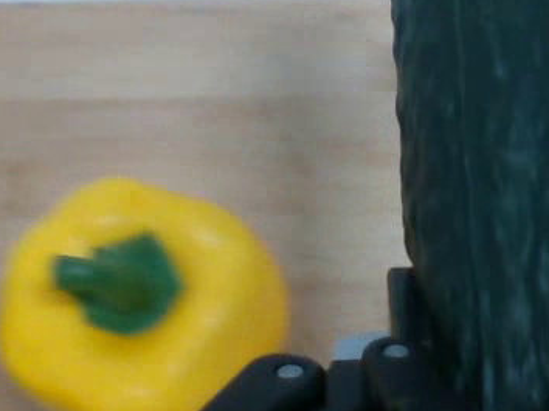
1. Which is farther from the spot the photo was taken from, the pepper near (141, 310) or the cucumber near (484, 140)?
The pepper.
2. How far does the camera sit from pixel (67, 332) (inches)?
10.9 in.
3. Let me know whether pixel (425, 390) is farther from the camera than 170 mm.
Nope.
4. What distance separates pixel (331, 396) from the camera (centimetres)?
14.6 cm.
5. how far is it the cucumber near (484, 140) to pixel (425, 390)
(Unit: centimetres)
5.3 cm.
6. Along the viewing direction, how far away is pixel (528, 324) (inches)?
6.0 in.
